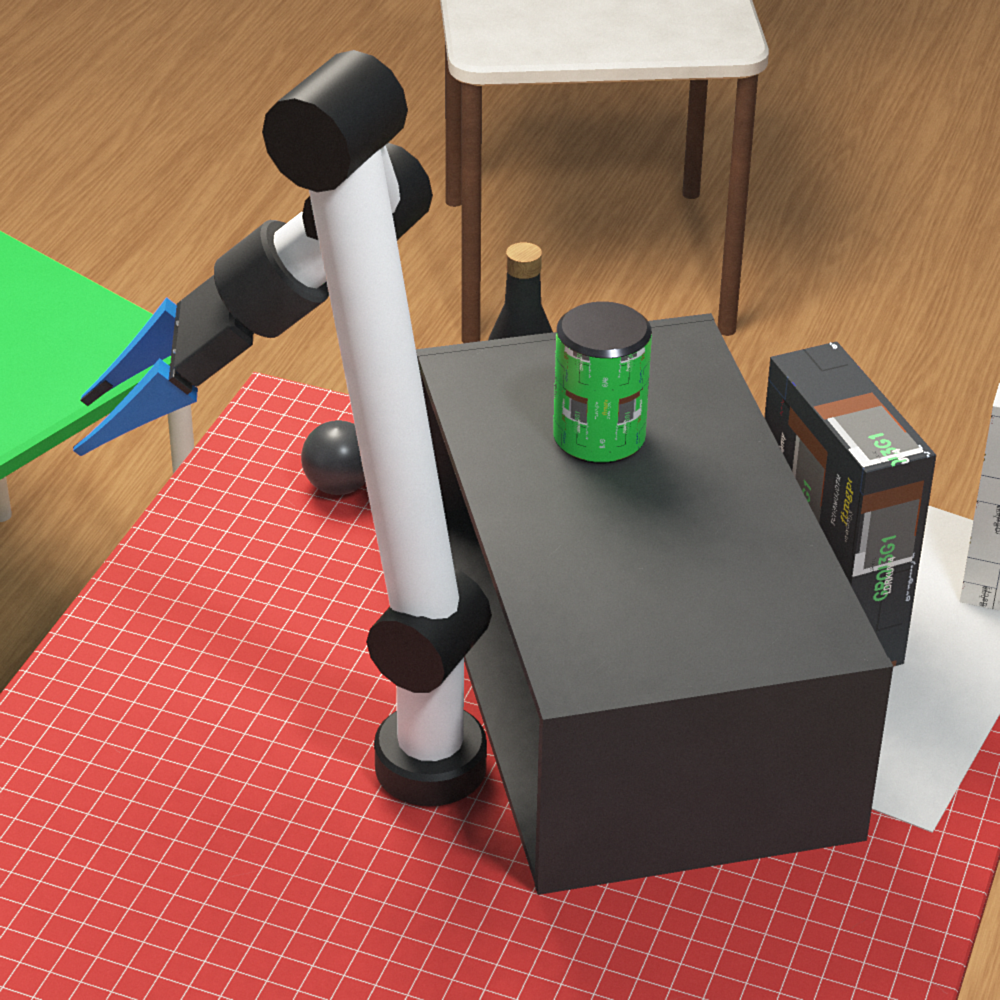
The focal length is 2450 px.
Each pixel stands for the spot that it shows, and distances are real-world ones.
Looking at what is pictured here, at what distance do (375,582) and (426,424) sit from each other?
399mm

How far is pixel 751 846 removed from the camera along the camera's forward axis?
1.85 metres

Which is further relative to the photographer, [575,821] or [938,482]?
[938,482]

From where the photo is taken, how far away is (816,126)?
410.4 centimetres

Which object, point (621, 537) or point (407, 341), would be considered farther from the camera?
point (621, 537)

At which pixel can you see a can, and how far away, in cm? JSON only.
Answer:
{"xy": [601, 381], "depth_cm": 188.9}

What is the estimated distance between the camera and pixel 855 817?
6.095ft

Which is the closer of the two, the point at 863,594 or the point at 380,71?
the point at 380,71

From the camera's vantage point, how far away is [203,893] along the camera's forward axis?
182.9 centimetres

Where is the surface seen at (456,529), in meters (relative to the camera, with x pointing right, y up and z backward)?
(-0.038, -0.026, -2.148)

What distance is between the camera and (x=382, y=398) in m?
1.69

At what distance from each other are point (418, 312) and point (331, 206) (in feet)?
6.75

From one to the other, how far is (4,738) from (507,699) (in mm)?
402

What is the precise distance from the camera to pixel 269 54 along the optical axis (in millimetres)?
4275

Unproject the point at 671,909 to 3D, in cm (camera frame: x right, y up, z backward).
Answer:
(12.7, -30.4, -182.2)

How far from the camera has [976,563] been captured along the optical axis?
6.762 feet

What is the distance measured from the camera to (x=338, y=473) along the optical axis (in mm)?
2157

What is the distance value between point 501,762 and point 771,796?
0.23 m
